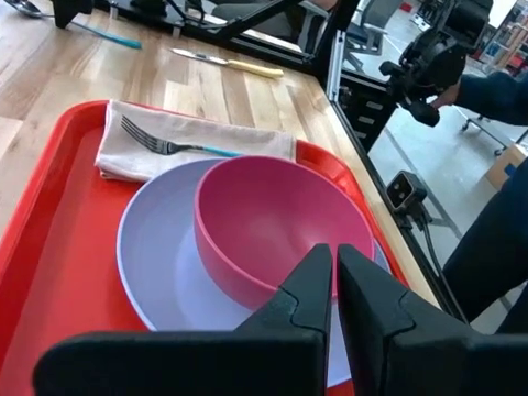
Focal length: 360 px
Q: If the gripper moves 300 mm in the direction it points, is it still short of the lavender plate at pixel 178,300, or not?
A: no
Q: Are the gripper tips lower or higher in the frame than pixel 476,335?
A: higher
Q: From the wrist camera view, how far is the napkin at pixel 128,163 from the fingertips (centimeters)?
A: 33.0 cm
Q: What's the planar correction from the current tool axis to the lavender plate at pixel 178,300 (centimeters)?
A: 11.1 cm to the left; 11.5 cm down
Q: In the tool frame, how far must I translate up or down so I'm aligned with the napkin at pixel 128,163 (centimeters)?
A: 3.4 cm down
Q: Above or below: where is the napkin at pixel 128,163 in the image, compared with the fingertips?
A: above
